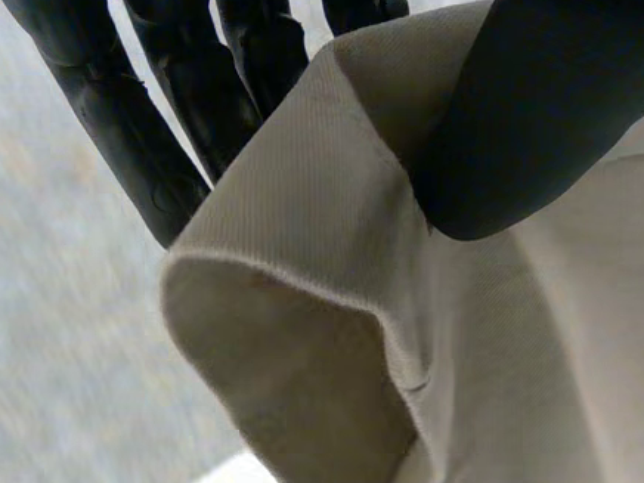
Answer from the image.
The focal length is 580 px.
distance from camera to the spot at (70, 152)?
~0.647m
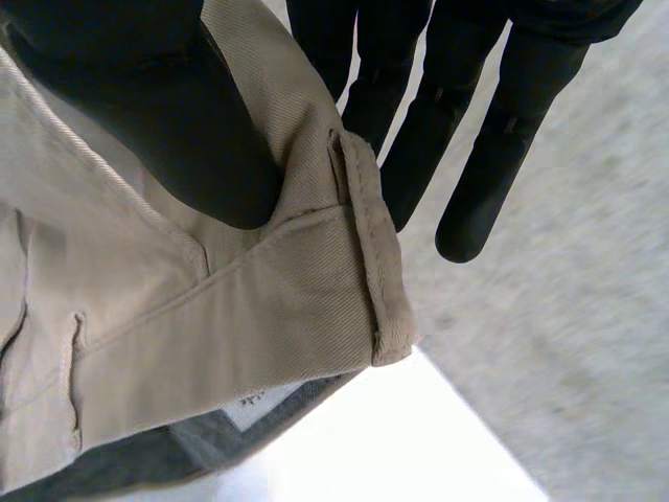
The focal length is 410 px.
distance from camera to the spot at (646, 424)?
~0.541m
